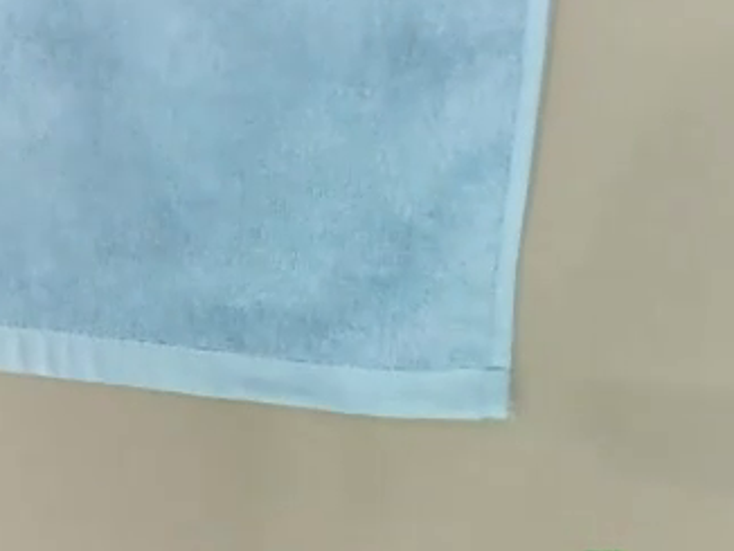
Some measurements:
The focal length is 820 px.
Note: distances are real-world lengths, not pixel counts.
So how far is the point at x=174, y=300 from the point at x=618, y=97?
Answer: 0.179 m.
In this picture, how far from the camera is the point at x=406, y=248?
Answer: 0.293 m.
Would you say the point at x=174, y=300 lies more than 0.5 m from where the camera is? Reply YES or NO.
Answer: NO.
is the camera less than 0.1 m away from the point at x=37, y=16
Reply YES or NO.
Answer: NO.
